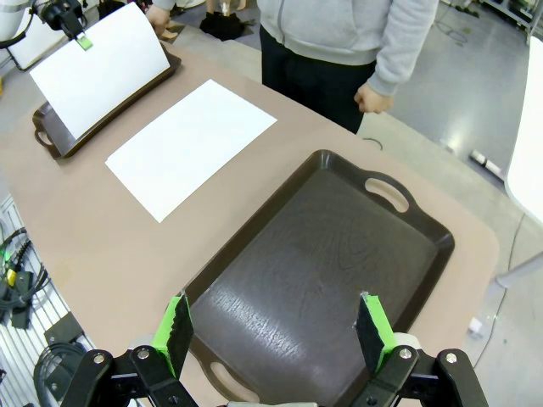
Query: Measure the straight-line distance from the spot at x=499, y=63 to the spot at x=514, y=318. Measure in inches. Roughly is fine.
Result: The distance is about 97 inches.
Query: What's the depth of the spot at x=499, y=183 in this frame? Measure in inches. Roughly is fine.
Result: Estimated at 62 inches.
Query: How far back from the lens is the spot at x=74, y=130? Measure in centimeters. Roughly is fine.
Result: 58 centimeters or so.
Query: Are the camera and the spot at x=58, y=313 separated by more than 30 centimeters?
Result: Yes
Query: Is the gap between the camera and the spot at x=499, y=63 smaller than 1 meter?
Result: No
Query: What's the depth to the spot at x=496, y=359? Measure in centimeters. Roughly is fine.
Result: 112 centimeters.
